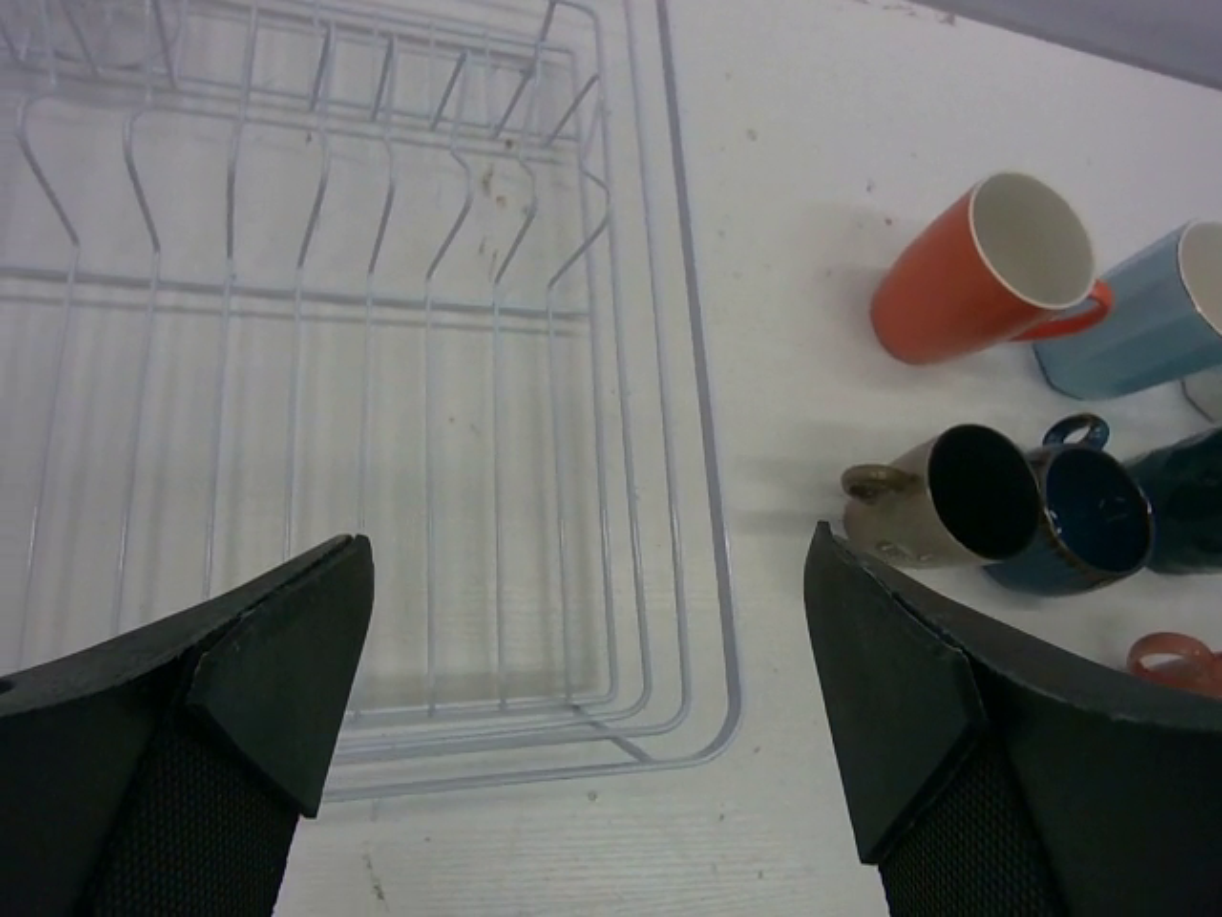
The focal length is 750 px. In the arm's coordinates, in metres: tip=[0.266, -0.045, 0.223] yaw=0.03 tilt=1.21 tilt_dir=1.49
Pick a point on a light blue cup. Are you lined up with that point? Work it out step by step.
Light blue cup: at (1159, 335)
Where the gripper would land, going straight down: (466, 673)
Gap right in the picture: about 0.366 m
Gap up in the picture: about 0.187 m
Picture right, in the arm's axes = (cos(yaw), sin(yaw)) = (cos(0.03), sin(0.03)) = (1.000, 0.030)
Picture up, in the arm's axes = (-sin(yaw), cos(yaw)) = (-0.030, 1.000)
Move = gap right * picture right + gap up * picture up = 0.366 * (1.000, 0.030) + 0.187 * (-0.030, 1.000) = (0.360, 0.198) m
Target = tip + move = (0.266, -0.045) + (0.360, 0.198) = (0.626, 0.153) m
Length of the move = sqrt(0.360^2 + 0.198^2) = 0.411 m
Lined up (within 0.02 m)? 0.411 >= 0.02, so no
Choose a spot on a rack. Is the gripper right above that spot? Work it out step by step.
Rack: at (346, 262)
Where the gripper would land, going straight down: (466, 673)
Gap right in the picture: about -0.076 m
Gap up in the picture: about 0.198 m
Picture right, in the arm's axes = (cos(yaw), sin(yaw)) = (cos(0.03), sin(0.03)) = (1.000, 0.030)
Picture up, in the arm's axes = (-sin(yaw), cos(yaw)) = (-0.030, 1.000)
Move = gap right * picture right + gap up * picture up = -0.076 * (1.000, 0.030) + 0.198 * (-0.030, 1.000) = (-0.082, 0.196) m
Target = tip + move = (0.266, -0.045) + (-0.082, 0.196) = (0.184, 0.151) m
Length of the move = sqrt((-0.082)^2 + 0.196^2) = 0.212 m
Lined up (within 0.02 m)? 0.212 >= 0.02, so no
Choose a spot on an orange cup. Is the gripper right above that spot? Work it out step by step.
Orange cup: at (990, 276)
Where the gripper would land, going straight down: (466, 673)
Gap right in the picture: about 0.234 m
Gap up in the picture: about 0.190 m
Picture right, in the arm's axes = (cos(yaw), sin(yaw)) = (cos(0.03), sin(0.03)) = (1.000, 0.030)
Picture up, in the arm's axes = (-sin(yaw), cos(yaw)) = (-0.030, 1.000)
Move = gap right * picture right + gap up * picture up = 0.234 * (1.000, 0.030) + 0.190 * (-0.030, 1.000) = (0.228, 0.197) m
Target = tip + move = (0.266, -0.045) + (0.228, 0.197) = (0.494, 0.152) m
Length of the move = sqrt(0.228^2 + 0.197^2) = 0.301 m
Lined up (within 0.02 m)? 0.301 >= 0.02, so no
